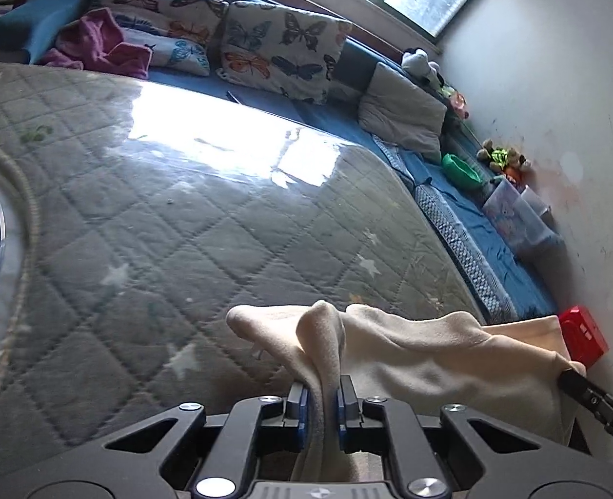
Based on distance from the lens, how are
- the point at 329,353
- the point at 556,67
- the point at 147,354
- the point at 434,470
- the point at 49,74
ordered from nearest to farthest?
the point at 434,470, the point at 329,353, the point at 147,354, the point at 49,74, the point at 556,67

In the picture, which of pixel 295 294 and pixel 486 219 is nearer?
pixel 295 294

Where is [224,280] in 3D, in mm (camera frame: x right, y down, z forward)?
(-59, 22, 255)

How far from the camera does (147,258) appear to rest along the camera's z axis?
0.234 metres

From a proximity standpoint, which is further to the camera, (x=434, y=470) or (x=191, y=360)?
(x=191, y=360)

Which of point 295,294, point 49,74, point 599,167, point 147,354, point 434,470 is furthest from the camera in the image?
point 599,167

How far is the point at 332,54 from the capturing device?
1.685 metres

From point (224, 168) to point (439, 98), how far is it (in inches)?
87.26

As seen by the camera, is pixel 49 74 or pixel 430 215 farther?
pixel 430 215

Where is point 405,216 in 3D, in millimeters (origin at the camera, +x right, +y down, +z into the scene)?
(137, -48, 489)

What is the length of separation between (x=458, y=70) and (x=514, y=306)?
6.900 ft

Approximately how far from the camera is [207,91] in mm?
1293

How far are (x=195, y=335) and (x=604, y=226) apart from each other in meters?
2.111

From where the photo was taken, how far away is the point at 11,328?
5.90 inches

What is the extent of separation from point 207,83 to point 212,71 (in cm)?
16.9

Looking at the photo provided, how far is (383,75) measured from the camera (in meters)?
1.897

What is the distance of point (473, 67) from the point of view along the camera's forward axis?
2.365m

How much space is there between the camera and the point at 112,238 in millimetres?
230

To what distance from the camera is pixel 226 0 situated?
1.430 metres

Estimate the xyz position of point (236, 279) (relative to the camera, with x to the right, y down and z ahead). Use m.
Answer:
(-0.051, 0.021, 0.262)

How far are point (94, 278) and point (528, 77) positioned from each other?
8.819ft

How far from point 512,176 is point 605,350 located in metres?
1.156

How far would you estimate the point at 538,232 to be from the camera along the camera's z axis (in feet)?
5.328
